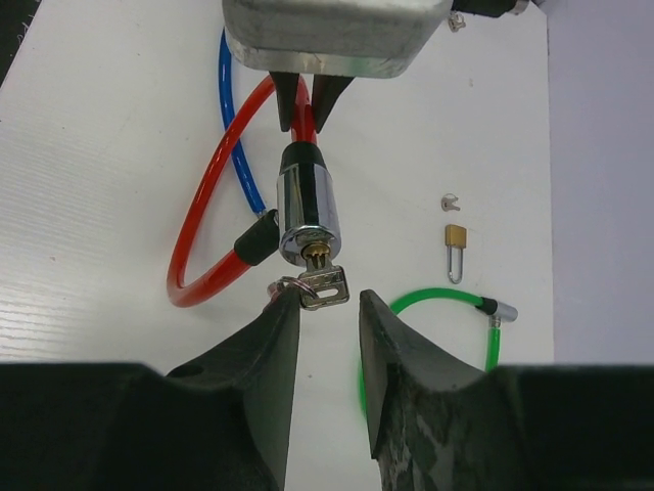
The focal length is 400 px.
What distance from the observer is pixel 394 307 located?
1.427 ft

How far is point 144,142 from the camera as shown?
33.6 cm

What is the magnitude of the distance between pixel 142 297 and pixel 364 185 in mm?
258

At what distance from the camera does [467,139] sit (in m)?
0.569

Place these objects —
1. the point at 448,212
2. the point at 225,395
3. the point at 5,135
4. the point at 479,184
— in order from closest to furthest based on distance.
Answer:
the point at 225,395
the point at 5,135
the point at 448,212
the point at 479,184

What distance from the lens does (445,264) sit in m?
0.499

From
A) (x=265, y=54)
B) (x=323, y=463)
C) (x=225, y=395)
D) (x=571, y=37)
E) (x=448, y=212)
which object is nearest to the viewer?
(x=225, y=395)

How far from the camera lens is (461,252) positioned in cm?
51.5

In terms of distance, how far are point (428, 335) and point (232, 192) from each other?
0.883 feet

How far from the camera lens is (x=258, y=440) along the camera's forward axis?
0.067 m

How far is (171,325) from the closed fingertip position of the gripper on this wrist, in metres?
0.218

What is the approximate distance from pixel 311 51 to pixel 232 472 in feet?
0.249

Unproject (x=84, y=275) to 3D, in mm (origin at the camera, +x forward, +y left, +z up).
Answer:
(296, 184, -19)

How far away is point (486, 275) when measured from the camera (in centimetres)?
53.8

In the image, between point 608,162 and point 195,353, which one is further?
point 608,162

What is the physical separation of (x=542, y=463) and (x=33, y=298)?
0.335 meters

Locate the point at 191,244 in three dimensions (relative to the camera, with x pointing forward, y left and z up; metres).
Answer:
(0.337, 0.117, 0.004)

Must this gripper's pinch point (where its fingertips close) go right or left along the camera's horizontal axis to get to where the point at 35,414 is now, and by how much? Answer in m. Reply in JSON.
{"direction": "left", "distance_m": 0.023}

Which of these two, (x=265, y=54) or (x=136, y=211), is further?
(x=136, y=211)

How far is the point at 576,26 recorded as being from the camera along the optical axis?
2.337 ft

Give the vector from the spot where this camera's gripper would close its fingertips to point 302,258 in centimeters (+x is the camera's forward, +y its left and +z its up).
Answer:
(0.8, 1.0, 1.5)

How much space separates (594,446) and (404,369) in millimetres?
46

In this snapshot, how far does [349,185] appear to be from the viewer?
0.443m

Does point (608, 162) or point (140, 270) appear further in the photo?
point (608, 162)

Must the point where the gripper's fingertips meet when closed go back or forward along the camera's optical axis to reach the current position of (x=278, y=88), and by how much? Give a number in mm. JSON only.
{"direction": "forward", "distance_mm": 39}

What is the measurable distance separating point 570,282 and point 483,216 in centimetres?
18.1

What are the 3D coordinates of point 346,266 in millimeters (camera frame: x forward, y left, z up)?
(421, -17, -17)
